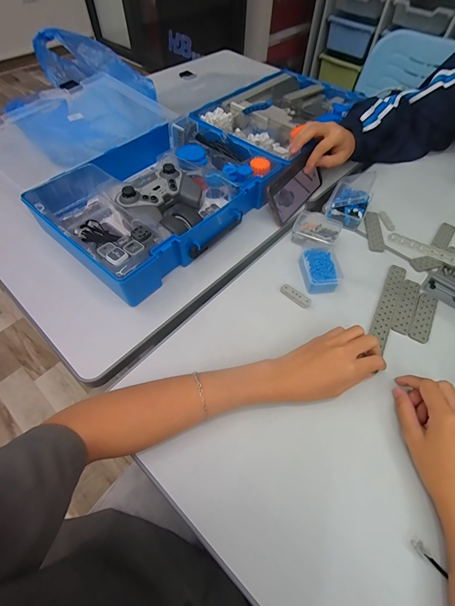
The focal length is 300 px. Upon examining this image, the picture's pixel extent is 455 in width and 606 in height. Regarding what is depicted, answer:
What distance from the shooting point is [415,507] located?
304mm

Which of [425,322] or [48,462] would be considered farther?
[425,322]

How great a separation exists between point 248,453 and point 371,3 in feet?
7.554

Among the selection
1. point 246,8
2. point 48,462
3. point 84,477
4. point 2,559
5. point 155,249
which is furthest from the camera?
point 246,8

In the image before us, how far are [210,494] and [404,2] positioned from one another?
2.263 metres

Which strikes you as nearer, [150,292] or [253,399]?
[253,399]

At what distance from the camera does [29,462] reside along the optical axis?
0.782 ft

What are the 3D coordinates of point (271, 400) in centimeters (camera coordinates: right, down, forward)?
(5.0, 11.2, 34.0)

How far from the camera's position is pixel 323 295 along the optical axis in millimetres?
457

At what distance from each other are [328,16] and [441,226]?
1.922 meters

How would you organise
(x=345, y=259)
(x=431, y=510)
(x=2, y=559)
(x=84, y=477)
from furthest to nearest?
1. (x=84, y=477)
2. (x=345, y=259)
3. (x=431, y=510)
4. (x=2, y=559)

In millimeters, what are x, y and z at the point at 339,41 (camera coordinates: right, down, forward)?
(670, -1561, 1767)

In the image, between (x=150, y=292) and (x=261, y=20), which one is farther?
(x=261, y=20)

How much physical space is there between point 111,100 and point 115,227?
363mm

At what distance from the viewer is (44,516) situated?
0.231 metres

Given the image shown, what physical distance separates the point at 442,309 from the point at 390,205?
0.784ft

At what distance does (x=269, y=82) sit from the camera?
722 millimetres

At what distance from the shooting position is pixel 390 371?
1.284 feet

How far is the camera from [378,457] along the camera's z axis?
0.331 metres

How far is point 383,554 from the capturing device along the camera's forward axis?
0.291 metres

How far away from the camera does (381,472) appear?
323mm

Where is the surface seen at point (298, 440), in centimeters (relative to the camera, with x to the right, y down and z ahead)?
(8.3, 16.0, 34.5)

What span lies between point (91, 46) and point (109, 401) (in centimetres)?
81.3
